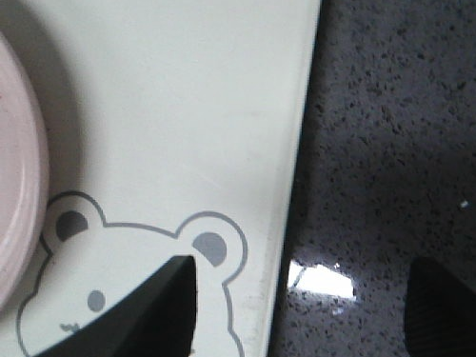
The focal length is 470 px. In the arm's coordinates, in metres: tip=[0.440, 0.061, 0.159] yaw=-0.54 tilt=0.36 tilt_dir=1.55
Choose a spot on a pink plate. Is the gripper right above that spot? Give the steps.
Pink plate: at (24, 164)
Going straight down, the gripper lands at: (338, 231)
Error right in the image: about -0.151 m
Error up in the image: about 0.025 m
Image right, in the arm's axes = (cos(yaw), sin(yaw)) = (cos(-0.54), sin(-0.54)) = (0.858, -0.514)
Image up, in the arm's axes = (-sin(yaw), cos(yaw)) = (0.514, 0.858)
Move = error right * image right + error up * image up = -0.151 * (0.858, -0.514) + 0.025 * (0.514, 0.858) = (-0.117, 0.099) m
New position = tip + move = (0.440, 0.061) + (-0.117, 0.099) = (0.323, 0.160) m
Distance to move = sqrt((-0.117)^2 + 0.099^2) = 0.153 m
Lined up (within 0.02 m)? 0.153 >= 0.02, so no
